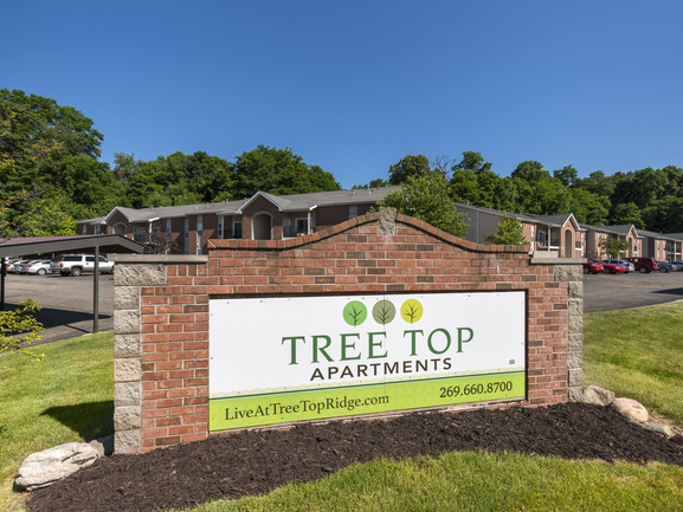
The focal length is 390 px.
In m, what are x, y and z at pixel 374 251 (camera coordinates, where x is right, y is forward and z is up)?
(0.37, 4.29, 0.05)

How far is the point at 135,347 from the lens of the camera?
3.74 metres

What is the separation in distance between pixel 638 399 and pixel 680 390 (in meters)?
1.18

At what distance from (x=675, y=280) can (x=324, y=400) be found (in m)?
33.3

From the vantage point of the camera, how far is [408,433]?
400 centimetres

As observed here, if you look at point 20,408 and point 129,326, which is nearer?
point 129,326

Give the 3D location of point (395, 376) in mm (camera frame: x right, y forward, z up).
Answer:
(619, 4348, -1364)

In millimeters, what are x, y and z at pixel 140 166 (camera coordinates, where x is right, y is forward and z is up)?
(-40737, 79111, 18250)

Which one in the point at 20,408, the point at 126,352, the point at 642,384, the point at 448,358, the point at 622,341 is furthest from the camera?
the point at 622,341

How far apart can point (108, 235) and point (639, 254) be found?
75734mm

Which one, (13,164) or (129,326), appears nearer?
(129,326)

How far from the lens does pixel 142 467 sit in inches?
136

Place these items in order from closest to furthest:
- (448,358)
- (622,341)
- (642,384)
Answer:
(448,358) < (642,384) < (622,341)

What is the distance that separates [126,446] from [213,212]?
39783 mm

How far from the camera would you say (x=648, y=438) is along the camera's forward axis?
4273 millimetres

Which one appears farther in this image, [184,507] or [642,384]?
[642,384]

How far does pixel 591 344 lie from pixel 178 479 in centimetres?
904

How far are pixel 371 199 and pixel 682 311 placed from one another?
24.4 metres

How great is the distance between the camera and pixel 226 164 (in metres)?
71.8

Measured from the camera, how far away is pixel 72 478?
343 centimetres

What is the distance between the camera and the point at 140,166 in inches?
3115

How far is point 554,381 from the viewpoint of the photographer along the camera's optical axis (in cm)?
482

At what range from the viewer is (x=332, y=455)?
3606mm
